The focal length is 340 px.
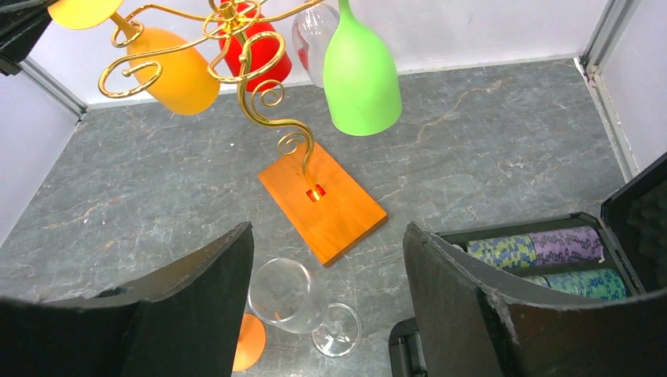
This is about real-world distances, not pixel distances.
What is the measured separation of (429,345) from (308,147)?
36.7cm

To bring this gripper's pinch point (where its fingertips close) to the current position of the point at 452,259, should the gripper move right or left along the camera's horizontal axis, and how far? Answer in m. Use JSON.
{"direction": "right", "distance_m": 0.037}

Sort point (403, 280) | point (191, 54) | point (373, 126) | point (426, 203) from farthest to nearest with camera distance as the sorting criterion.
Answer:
point (426, 203), point (403, 280), point (191, 54), point (373, 126)

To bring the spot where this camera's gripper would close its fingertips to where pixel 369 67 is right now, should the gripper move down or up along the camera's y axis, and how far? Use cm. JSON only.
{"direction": "up", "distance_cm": 13.3}

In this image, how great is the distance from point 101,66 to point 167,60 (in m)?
0.575

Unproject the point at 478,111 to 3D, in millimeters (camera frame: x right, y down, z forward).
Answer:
(251, -135, 580)

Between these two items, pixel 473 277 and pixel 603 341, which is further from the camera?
pixel 473 277

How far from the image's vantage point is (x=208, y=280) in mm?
92

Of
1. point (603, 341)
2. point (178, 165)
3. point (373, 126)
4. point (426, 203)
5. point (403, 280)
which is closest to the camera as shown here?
point (603, 341)

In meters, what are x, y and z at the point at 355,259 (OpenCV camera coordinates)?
(0.035, 0.102, 0.495)

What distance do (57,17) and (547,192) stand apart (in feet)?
1.944

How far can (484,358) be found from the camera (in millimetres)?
71

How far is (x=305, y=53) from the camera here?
1.378ft

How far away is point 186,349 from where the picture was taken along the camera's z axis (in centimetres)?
7.9

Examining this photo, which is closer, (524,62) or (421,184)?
(421,184)

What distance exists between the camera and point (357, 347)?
43.4 centimetres

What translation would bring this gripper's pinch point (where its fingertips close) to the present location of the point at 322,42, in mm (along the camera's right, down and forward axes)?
(-10, -191, 250)

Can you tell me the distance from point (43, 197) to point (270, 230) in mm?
558

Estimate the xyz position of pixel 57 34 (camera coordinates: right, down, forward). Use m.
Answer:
(-0.589, -0.333, 0.725)

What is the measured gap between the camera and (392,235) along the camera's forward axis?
0.502 meters

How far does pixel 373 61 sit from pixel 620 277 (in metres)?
0.343

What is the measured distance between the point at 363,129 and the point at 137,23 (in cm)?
24.0

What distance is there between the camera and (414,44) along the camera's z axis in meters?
0.643

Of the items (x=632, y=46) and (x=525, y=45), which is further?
(x=525, y=45)

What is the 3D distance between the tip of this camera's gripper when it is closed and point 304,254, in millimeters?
379

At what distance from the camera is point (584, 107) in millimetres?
536

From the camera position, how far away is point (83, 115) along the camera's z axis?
2.880ft
